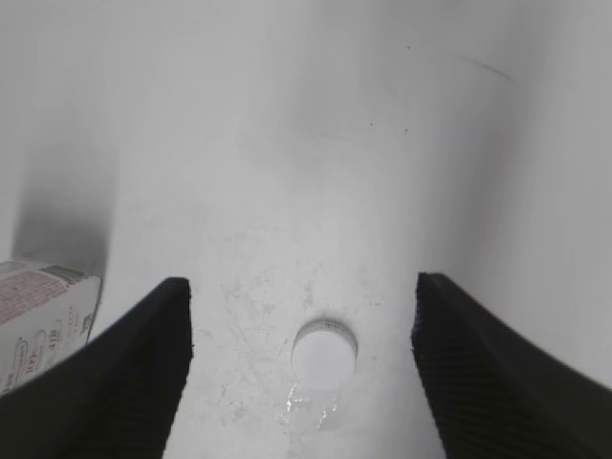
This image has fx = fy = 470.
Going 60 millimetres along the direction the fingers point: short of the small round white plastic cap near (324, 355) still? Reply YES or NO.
YES.
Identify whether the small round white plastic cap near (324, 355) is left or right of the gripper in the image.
Right.
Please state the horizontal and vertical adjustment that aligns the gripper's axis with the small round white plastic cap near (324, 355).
Right by 14 millimetres / down by 121 millimetres.
